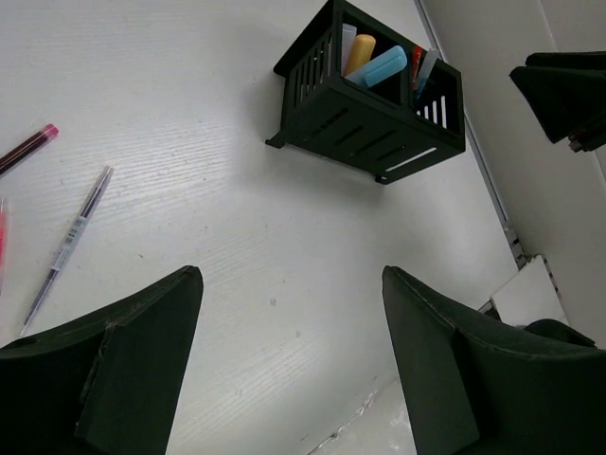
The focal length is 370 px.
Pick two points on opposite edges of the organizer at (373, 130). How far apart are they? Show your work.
Physical size ~ 22.9 cm
Opposite edges: (278, 62), (463, 126)
Apparent size = sqrt((463 - 278)**2 + (126 - 62)**2) = 196 px
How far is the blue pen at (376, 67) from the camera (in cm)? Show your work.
Physical size ~ 2.2 cm
Opposite edges: (372, 60), (383, 80)
Apparent size = sqrt((383 - 372)**2 + (80 - 60)**2) = 23 px
Distance = focal length * physical size / apparent size = 370 * 2.2 / 23 = 35.4 cm
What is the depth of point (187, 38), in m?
0.402
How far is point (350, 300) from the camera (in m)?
0.450
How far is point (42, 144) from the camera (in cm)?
31.0
